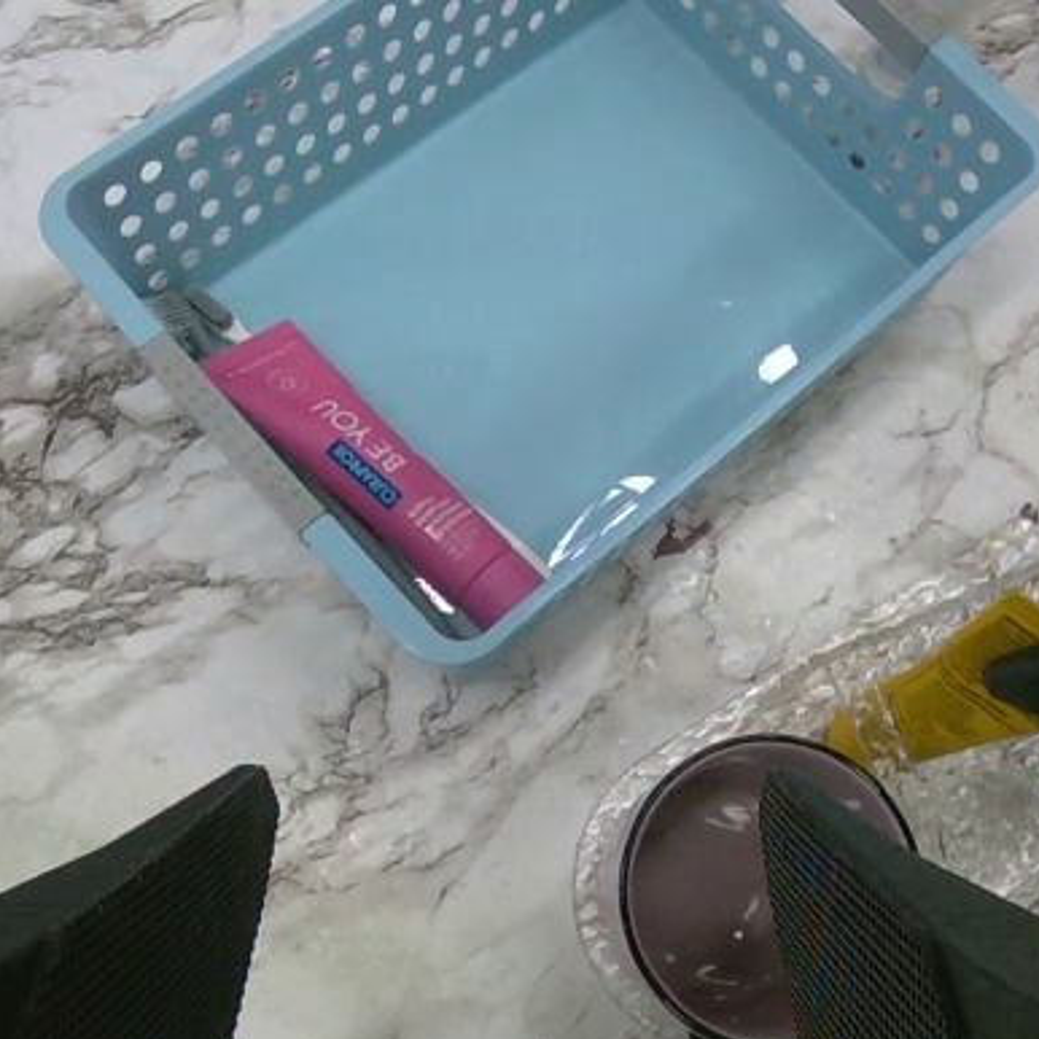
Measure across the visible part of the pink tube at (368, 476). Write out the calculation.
True size ≈ 3.0 cm
Endpoints: (344, 501), (403, 442)
Size in pixels = √((403 − 344)² + (501 − 442)²) = 83 px
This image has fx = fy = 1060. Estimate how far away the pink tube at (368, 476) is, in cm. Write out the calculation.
Depth = focal length × true size / size in pixels = 1060 × 3.0 / 83 = 38.3 cm
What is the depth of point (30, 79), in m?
0.44
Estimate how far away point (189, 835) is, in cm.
11.7
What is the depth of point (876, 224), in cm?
45.0
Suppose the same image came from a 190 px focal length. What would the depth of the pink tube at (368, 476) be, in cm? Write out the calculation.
Depth = focal length × true size / size in pixels = 190 × 3.0 / 83 = 6.9 cm
